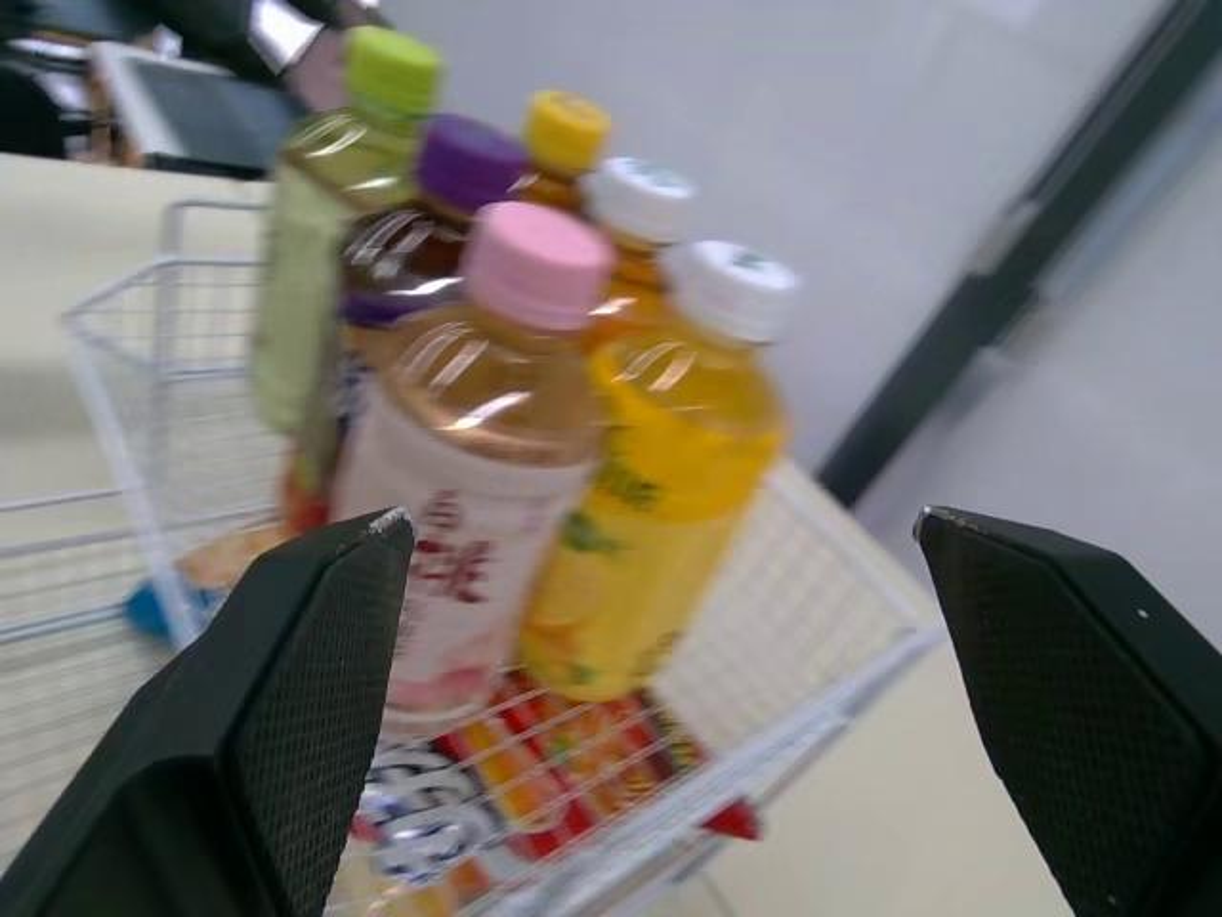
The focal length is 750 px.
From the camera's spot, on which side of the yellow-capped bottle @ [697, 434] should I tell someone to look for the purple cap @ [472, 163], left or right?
Left
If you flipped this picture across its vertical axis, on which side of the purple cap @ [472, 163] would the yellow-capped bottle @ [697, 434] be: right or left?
Left
